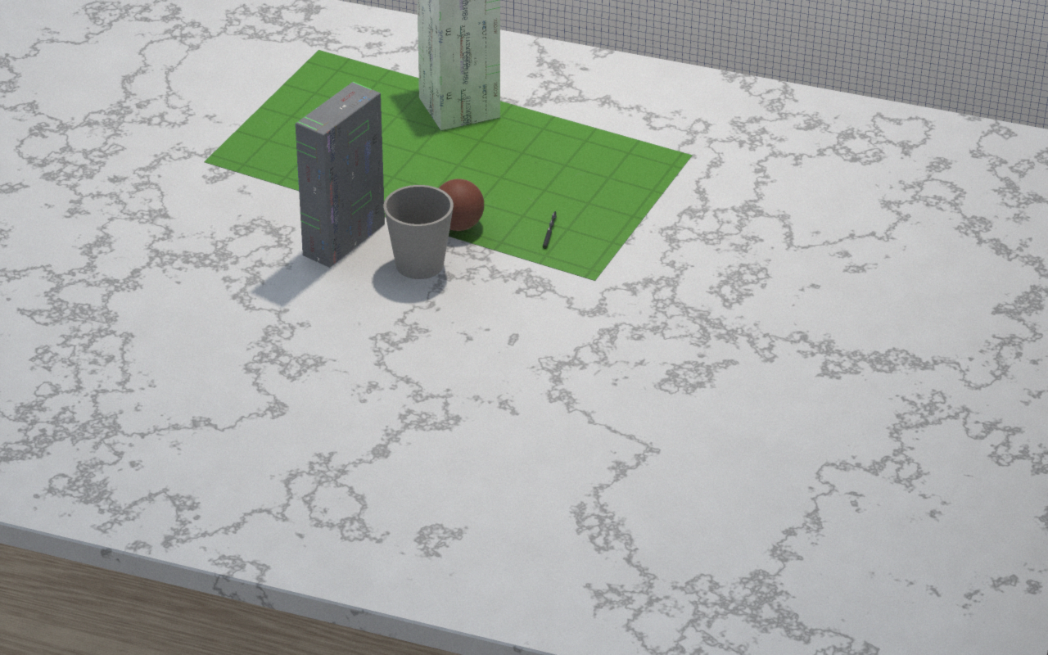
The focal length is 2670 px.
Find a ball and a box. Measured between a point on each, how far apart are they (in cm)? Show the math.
Ball: pixel (464, 203), depth ≈ 288.6 cm
Box: pixel (341, 173), depth ≈ 282.0 cm
Gap in the image plane ≈ 13.2 cm
Depth gap = 288.6 − 282.0 = 6.6 cm
Distance = √(gap in the image plane² + depth gap²) = √(13.2² + 6.6²) = 14.8 cm
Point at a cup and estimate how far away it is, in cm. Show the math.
Location: (418, 229)
Edges: (407, 277), (421, 185)
Size in the image = √((421 − 407)² + (277 − 185)²) = 93 px
Real size ≈ 9.9 cm
Distance = focal length × real size ÷ size in the image = 2670 × 9.9 ÷ 93 = 284.2 cm
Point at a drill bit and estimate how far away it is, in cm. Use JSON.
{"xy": [549, 231], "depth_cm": 291.5}
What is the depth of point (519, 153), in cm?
304.0
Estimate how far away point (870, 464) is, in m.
2.63
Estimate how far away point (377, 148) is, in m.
2.86
